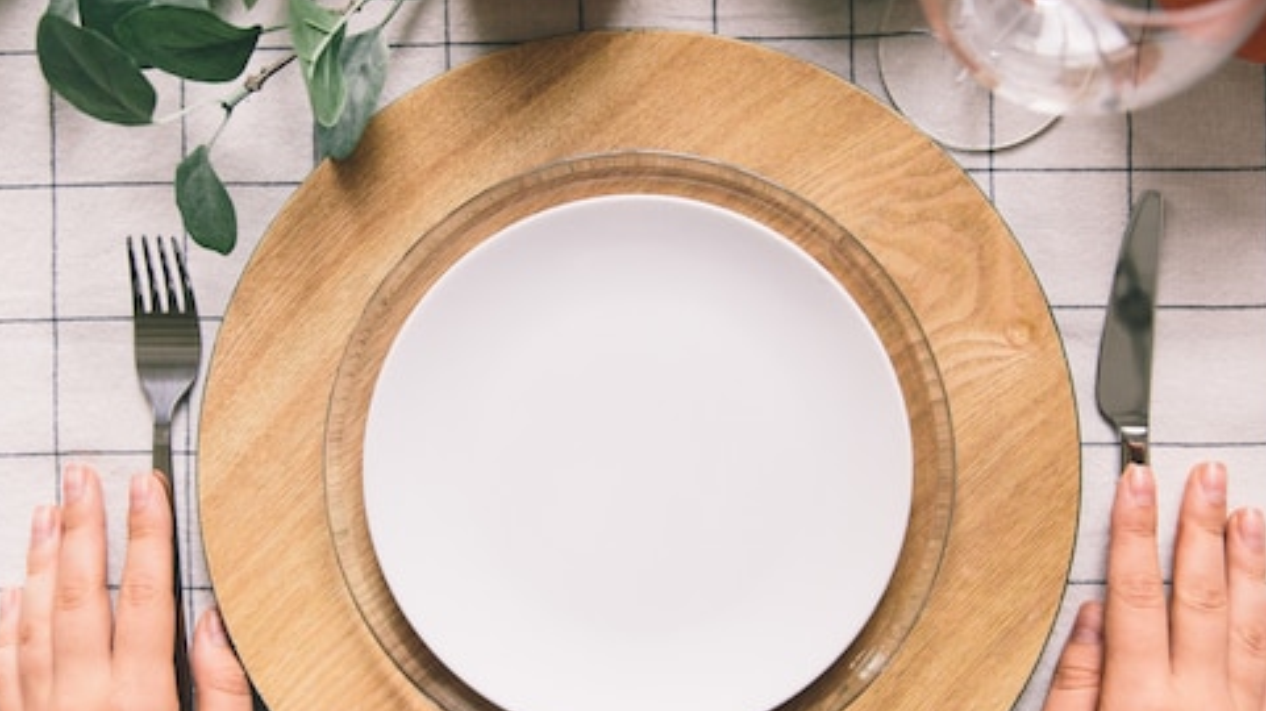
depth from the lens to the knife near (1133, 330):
877 millimeters
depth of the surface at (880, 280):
851 millimeters
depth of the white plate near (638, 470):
861 millimeters
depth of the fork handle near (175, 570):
880 millimeters
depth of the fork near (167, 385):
881 millimeters
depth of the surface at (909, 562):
857 millimeters
